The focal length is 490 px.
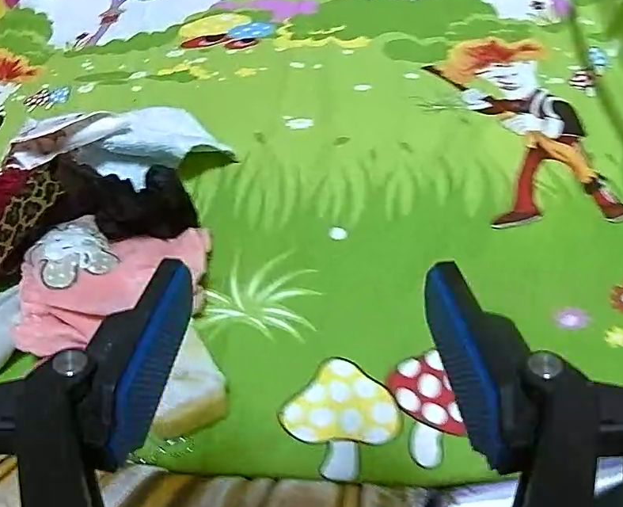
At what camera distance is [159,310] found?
0.331ft

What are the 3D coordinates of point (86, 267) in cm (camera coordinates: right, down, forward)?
(-13.7, 1.4, 27.8)

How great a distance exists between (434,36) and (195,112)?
271 mm

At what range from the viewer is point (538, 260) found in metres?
0.309

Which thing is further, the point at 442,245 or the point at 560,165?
the point at 560,165

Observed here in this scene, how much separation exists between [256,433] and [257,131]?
25.6cm

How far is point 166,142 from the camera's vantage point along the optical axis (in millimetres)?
350

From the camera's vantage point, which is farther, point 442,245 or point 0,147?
point 0,147

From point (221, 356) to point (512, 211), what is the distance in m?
0.224

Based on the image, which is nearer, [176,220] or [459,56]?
[176,220]

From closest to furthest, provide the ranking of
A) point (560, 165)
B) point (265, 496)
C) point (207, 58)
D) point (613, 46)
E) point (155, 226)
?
point (265, 496) → point (155, 226) → point (560, 165) → point (613, 46) → point (207, 58)

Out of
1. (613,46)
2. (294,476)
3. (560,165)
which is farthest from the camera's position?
(613,46)

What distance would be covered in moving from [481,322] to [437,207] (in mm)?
255

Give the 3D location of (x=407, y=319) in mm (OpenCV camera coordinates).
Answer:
(58, 42, 296)

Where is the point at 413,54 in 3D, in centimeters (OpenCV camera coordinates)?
(10.7, -20.2, 46.5)

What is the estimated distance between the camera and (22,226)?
0.281 m

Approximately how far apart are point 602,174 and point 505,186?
0.091 meters

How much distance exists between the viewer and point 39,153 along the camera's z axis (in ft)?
1.083

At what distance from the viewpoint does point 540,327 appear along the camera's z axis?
28.1 centimetres

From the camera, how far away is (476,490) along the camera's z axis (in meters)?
0.225

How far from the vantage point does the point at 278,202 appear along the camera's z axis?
36.0 cm

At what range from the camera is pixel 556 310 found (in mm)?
286

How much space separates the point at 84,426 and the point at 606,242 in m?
0.344
